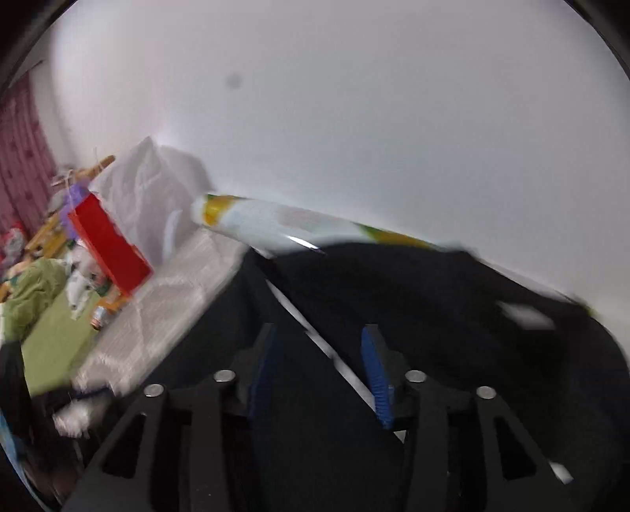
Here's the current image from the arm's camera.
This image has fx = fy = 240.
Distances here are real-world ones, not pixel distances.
Measure the straight-line distance from the spot at (404, 228) to the spot at (352, 71).

Roughly 157mm

Compute the depth of the spot at (390, 67) in camera coordinates.

Roughly 131mm

How far does the spot at (244, 397) lie from the point of view of this shot?

Roughly 69mm

Could you work out the distance between the spot at (500, 180) and the spot at (390, 67)?

Roughly 123mm

